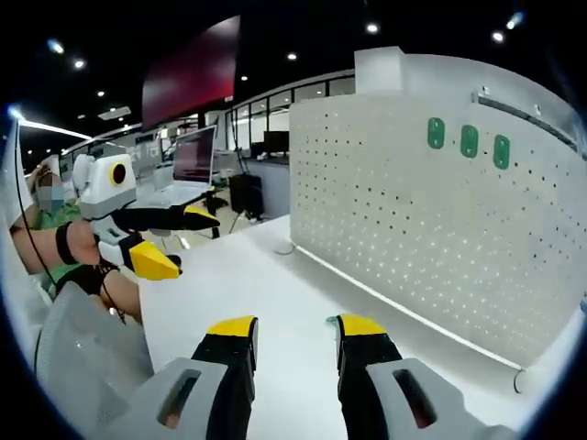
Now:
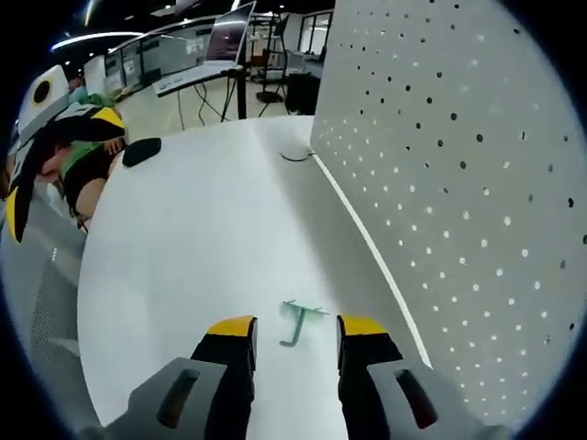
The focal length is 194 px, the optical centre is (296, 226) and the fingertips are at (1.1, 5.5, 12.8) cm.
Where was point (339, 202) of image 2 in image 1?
[334, 273]
